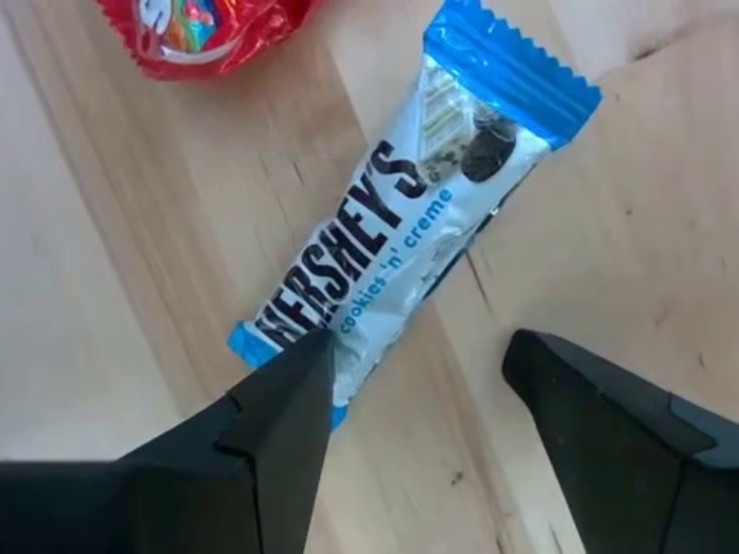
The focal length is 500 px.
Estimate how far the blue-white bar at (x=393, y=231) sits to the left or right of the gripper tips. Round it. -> 1 centimeter left, approximately.
